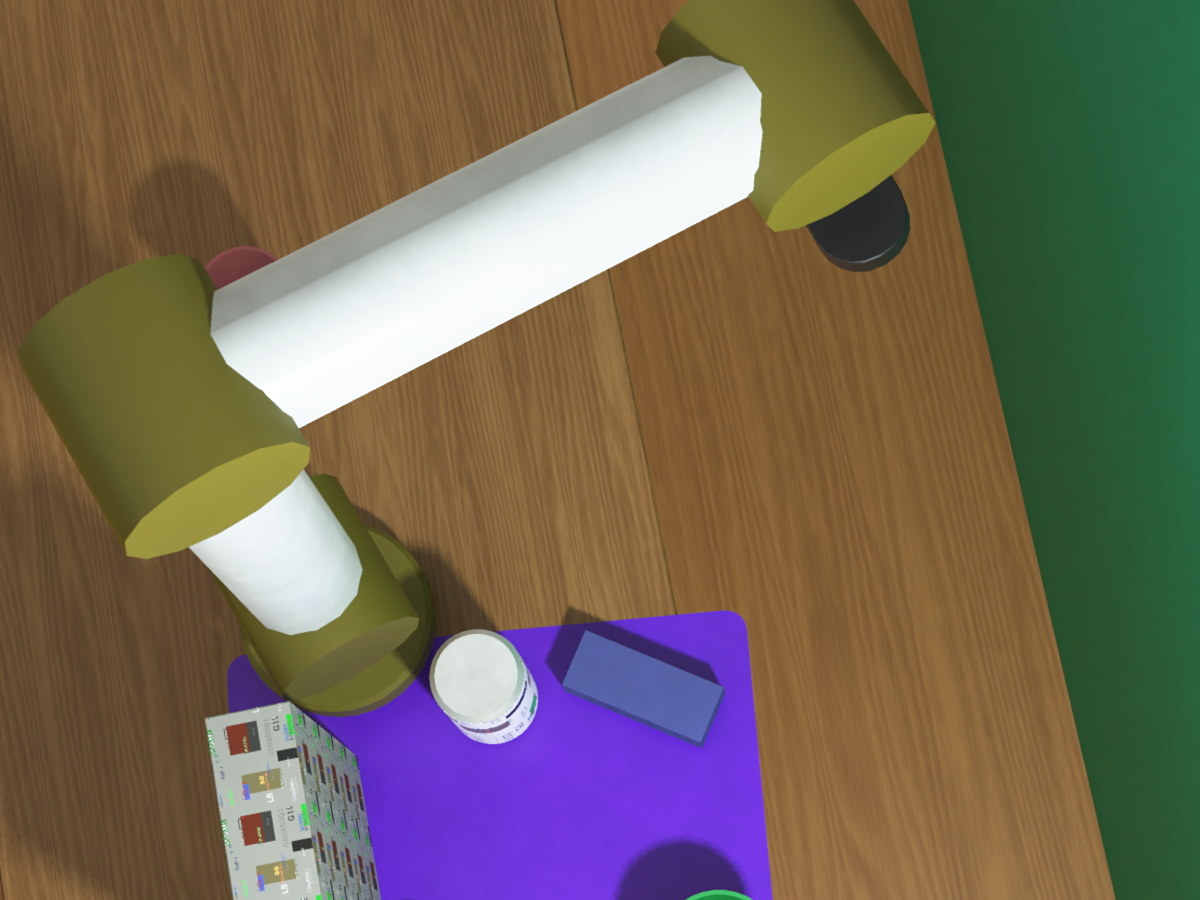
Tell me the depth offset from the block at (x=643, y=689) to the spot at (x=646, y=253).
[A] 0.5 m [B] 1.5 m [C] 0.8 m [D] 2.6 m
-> C
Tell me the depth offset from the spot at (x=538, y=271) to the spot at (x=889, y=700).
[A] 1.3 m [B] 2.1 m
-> A
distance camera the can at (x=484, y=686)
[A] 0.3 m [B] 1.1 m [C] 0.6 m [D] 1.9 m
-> D
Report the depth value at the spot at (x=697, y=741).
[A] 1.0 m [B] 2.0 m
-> B
